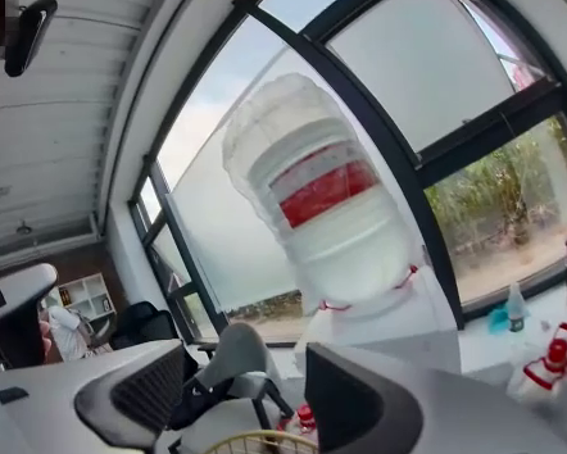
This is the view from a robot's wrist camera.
Q: Quick one: depth of the spot at (x=317, y=200)?
(A) 32.4 centimeters
(B) 14.8 centimeters
A: A
Q: So how far is the spot at (x=119, y=235) from the spot at (x=87, y=282)?
(A) 183.0 centimeters
(B) 58.2 centimeters
(C) 103.2 centimeters
(D) 324.5 centimeters
A: C
Q: So how far away from us is the spot at (x=87, y=282) in this picture?
(A) 33.3 centimeters
(B) 104.0 centimeters
(C) 183.6 centimeters
(D) 58.9 centimeters
A: C
Q: Tell me how far into the scene the spot at (x=345, y=254) sits, measured from the camera.
(A) 32.7 centimeters
(B) 5.9 centimeters
(C) 10.4 centimeters
(D) 18.4 centimeters
A: A
Q: Quick one: depth of the spot at (x=411, y=313)?
(A) 29.1 centimeters
(B) 55.7 centimeters
(C) 106.7 centimeters
A: A
Q: Does the spot at (x=119, y=235) or the spot at (x=146, y=311) sit farther from the camera?
(A) the spot at (x=119, y=235)
(B) the spot at (x=146, y=311)
A: A
Q: what's the real distance the spot at (x=411, y=313) to the spot at (x=226, y=271)
(A) 139.5 centimeters
(B) 322.3 centimeters
(C) 489.7 centimeters
(D) 212.1 centimeters
A: A
